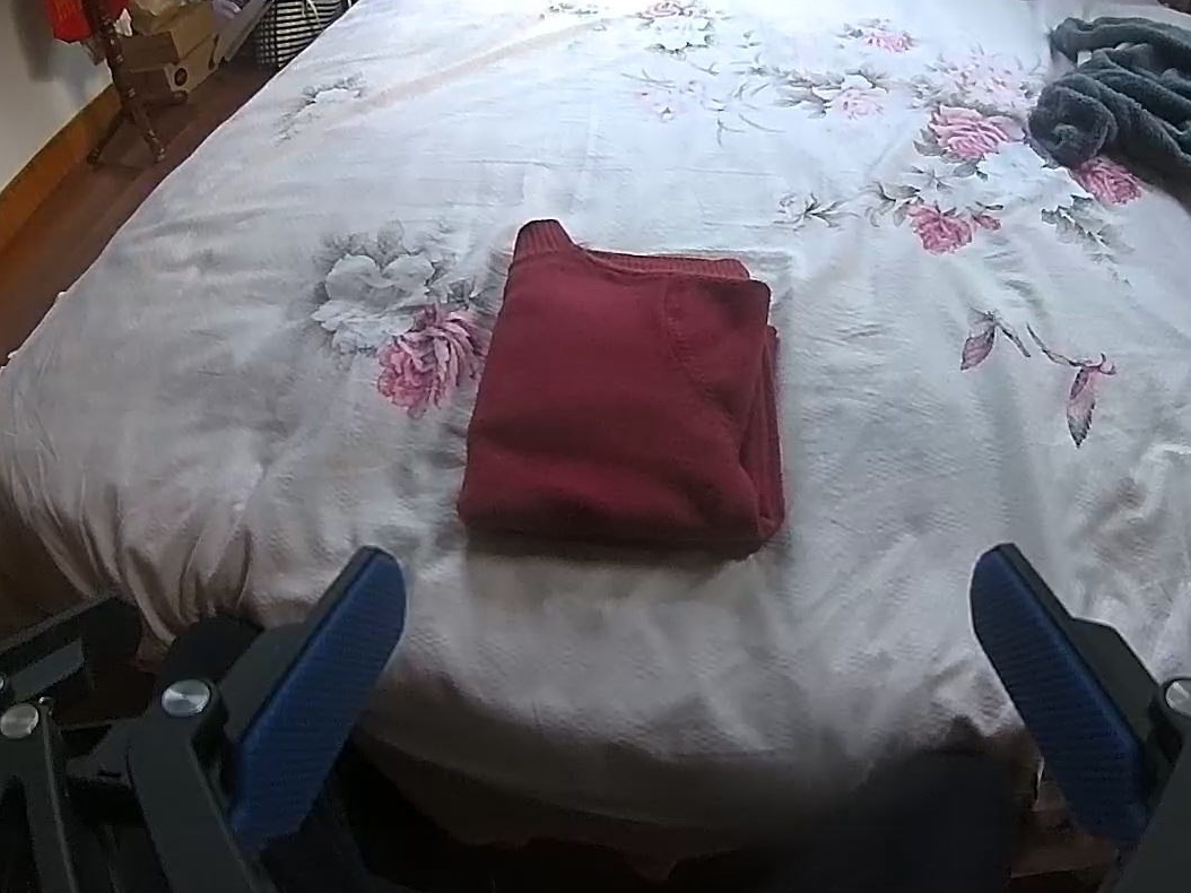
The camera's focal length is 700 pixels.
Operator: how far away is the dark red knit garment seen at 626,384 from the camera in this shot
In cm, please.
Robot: 57.4cm
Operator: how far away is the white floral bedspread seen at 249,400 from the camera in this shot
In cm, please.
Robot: 54.1cm
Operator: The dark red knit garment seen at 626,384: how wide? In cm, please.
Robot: 24.5cm
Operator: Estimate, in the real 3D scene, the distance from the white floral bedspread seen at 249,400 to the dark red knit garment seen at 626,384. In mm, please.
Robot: 351mm
